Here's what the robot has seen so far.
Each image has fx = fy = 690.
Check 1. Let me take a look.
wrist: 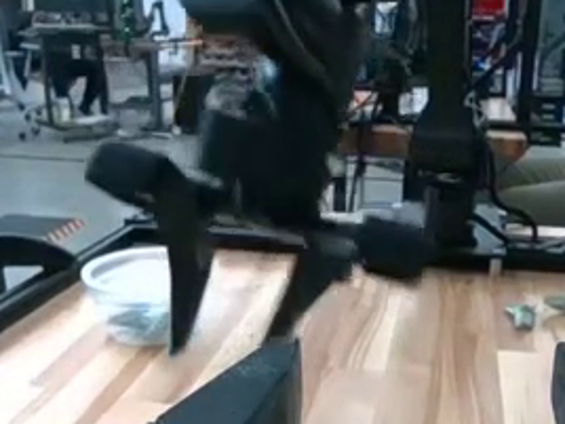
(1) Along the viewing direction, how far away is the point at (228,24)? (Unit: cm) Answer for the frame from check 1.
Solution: 33.0
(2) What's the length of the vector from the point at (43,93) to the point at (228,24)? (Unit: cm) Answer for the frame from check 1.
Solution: 529.0
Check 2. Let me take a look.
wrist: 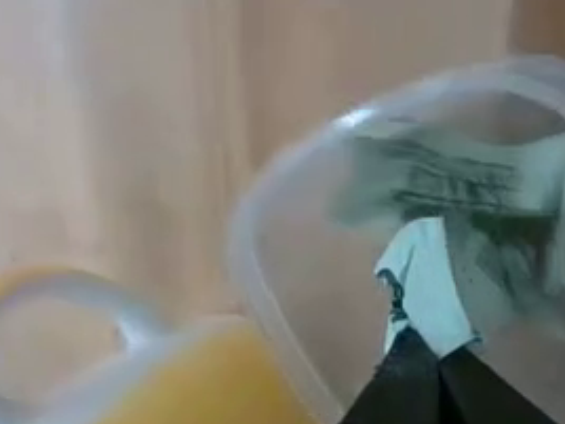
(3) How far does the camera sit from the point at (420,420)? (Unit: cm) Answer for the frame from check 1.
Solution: 45.5
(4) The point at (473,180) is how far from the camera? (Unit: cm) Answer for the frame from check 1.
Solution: 73.5
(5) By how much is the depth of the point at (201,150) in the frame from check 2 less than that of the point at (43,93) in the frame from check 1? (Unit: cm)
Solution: 506.8
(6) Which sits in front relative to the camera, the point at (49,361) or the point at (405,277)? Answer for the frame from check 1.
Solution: point at (405,277)
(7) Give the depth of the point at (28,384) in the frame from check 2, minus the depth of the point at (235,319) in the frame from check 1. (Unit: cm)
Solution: -30.4
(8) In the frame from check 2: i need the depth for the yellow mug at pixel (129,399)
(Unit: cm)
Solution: 17.9
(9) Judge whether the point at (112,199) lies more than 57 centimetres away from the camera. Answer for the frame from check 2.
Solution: No
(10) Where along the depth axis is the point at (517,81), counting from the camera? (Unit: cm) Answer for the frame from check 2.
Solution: 15.9
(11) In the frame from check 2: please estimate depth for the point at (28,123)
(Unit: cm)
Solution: 25.4
